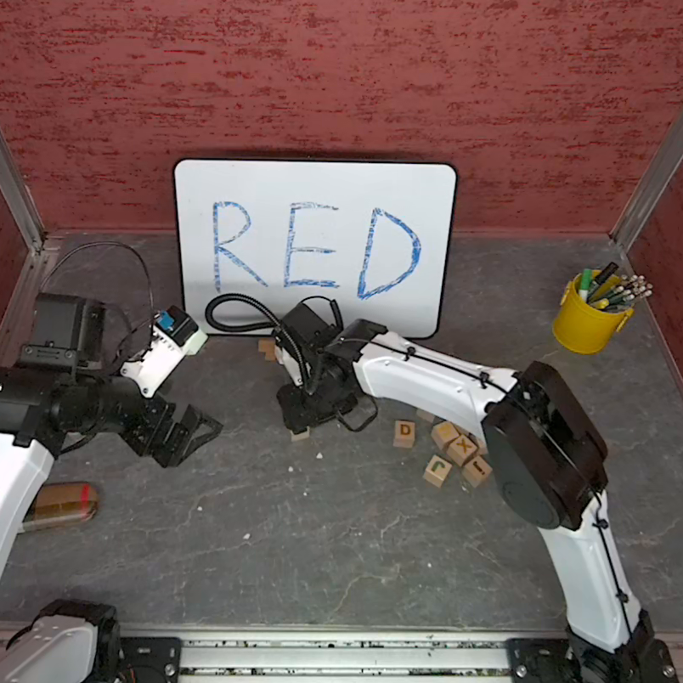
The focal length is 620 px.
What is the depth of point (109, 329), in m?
0.610
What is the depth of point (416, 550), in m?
0.856
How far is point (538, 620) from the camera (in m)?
0.802
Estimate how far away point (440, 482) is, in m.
0.896
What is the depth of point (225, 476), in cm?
91.8
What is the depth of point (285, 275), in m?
0.968
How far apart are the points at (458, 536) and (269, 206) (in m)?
0.545
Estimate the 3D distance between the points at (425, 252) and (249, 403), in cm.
37.2
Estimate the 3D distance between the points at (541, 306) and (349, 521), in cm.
53.9
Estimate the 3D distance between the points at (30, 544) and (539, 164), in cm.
104.4
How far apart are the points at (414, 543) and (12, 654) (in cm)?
52.0
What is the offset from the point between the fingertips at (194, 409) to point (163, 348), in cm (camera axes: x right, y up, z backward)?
-1.6, 8.0, 8.7
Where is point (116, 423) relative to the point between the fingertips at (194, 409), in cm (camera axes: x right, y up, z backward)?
-5.5, 0.9, 11.9
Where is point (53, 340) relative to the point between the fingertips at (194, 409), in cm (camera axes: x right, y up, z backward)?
-9.5, 9.6, 17.7
